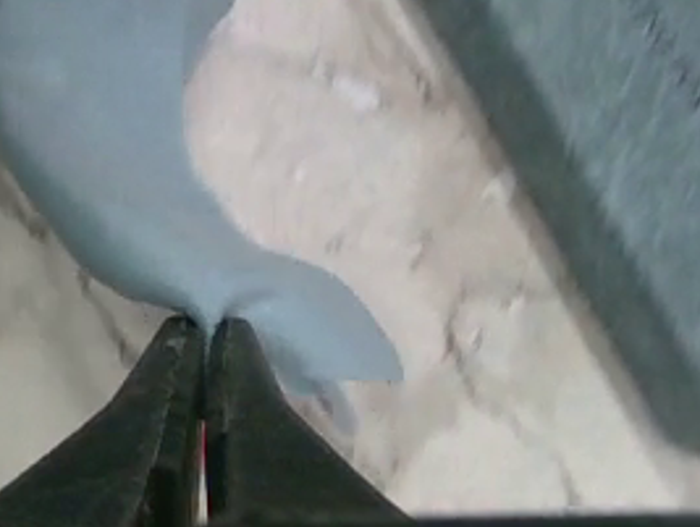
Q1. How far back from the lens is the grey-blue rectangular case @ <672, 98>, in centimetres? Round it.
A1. 22 cm.

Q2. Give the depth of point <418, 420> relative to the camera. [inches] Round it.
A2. 9 in.

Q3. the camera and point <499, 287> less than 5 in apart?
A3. No.

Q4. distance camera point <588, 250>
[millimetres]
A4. 233 mm.

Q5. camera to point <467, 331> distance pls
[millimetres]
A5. 245 mm.

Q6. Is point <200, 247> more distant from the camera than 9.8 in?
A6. No.

